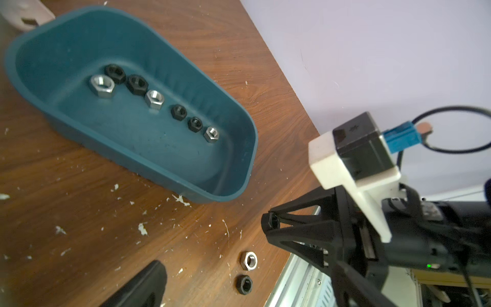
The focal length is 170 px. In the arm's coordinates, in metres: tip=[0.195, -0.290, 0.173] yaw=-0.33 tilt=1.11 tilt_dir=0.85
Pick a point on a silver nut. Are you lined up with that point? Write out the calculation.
Silver nut: pixel (249, 260)
Where the gripper would land if lowered vertically: (166, 267)
Error right in the picture ≈ 0.125 m
Error up in the picture ≈ 0.010 m
Picture right, in the arm's axes = (cos(yaw), sin(yaw)) = (cos(-0.33), sin(-0.33)) = (0.946, -0.324)
Picture up, in the arm's axes = (-sin(yaw), cos(yaw)) = (0.324, 0.946)
Move = error right × picture right + error up × picture up = 0.125 × (0.946, -0.324) + 0.010 × (0.324, 0.946) = (0.121, -0.031) m
Target = tip + move = (0.195, -0.290) + (0.121, -0.031) = (0.316, -0.321) m
Length of the move = √(0.121² + (-0.031)²) = 0.125 m
Lined up (within 0.02 m)? 0.125 ≥ 0.02, so no
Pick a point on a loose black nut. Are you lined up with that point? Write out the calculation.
Loose black nut: pixel (244, 284)
Where the gripper would land if lowered vertically: (166, 267)
Error right in the picture ≈ 0.115 m
Error up in the picture ≈ -0.021 m
Picture right, in the arm's axes = (cos(yaw), sin(yaw)) = (cos(-0.33), sin(-0.33)) = (0.946, -0.324)
Picture up, in the arm's axes = (-sin(yaw), cos(yaw)) = (0.324, 0.946)
Move = error right × picture right + error up × picture up = 0.115 × (0.946, -0.324) + (-0.021) × (0.324, 0.946) = (0.102, -0.057) m
Target = tip + move = (0.195, -0.290) + (0.102, -0.057) = (0.297, -0.347) m
Length of the move = √(0.102² + (-0.057)²) = 0.117 m
Lined up (within 0.02 m)? 0.117 ≥ 0.02, so no
